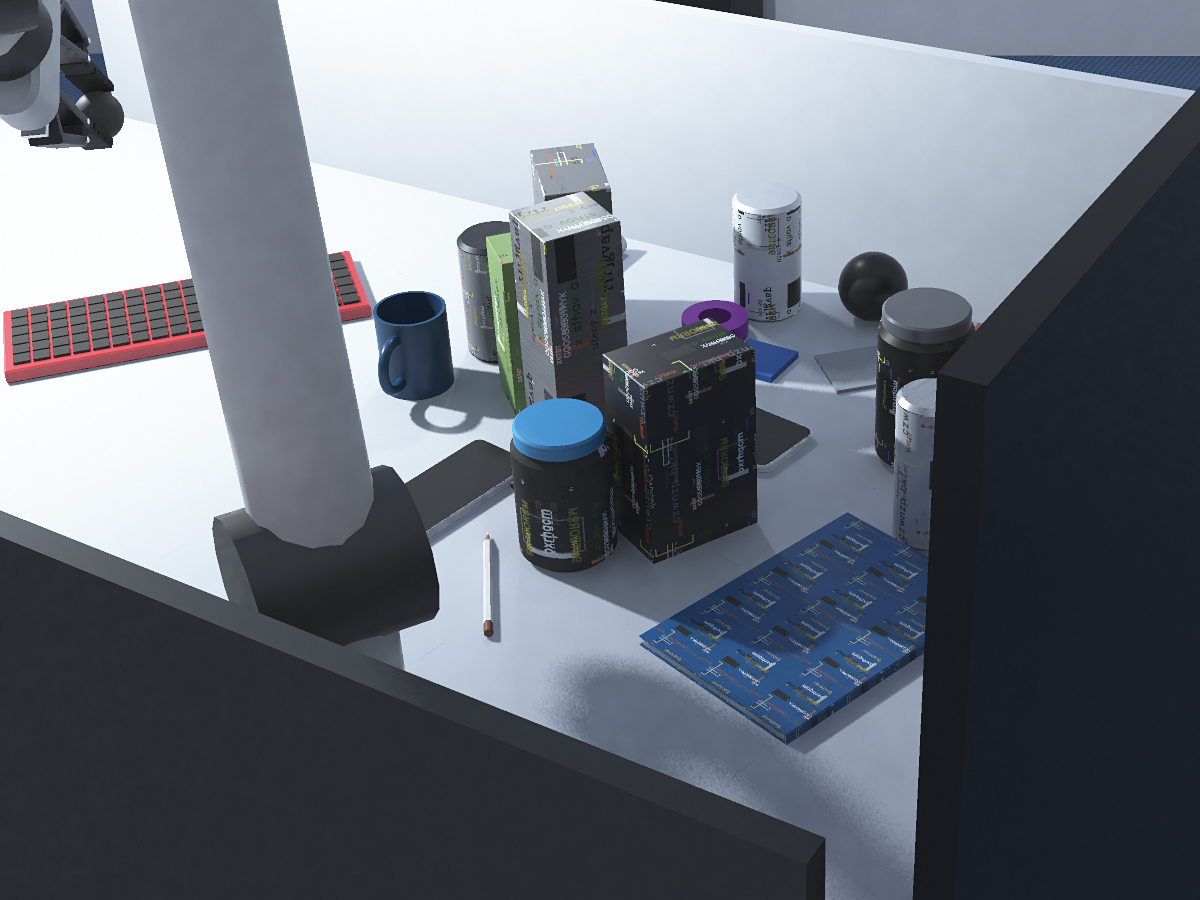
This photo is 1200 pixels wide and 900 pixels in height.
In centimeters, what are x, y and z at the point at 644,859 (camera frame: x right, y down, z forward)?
(2.3, 20.7, 95.5)

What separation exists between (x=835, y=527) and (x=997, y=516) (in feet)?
2.573

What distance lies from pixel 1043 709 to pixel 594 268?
75.7 centimetres

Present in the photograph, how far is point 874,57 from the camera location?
1.992m

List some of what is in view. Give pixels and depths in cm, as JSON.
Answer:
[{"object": "pencil", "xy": [488, 586], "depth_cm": 149.6}, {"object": "mug", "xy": [413, 345], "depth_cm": 172.1}]

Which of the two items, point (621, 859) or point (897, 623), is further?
point (897, 623)

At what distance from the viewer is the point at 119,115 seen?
151.4cm

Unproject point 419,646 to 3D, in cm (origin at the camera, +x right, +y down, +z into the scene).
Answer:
(-13.8, 15.1, 144.9)

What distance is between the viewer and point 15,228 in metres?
2.113

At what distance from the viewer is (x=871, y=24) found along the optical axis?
4296 millimetres

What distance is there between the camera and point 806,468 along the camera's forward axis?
1.622m

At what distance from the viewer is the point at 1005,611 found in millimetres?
793

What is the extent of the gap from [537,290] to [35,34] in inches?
17.78

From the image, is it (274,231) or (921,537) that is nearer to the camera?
(274,231)

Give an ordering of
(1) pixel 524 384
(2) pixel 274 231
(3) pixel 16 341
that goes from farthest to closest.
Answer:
(3) pixel 16 341 → (1) pixel 524 384 → (2) pixel 274 231

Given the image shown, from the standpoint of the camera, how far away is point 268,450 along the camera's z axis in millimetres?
1143

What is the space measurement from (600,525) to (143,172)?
0.979 m

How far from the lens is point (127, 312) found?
190.1cm
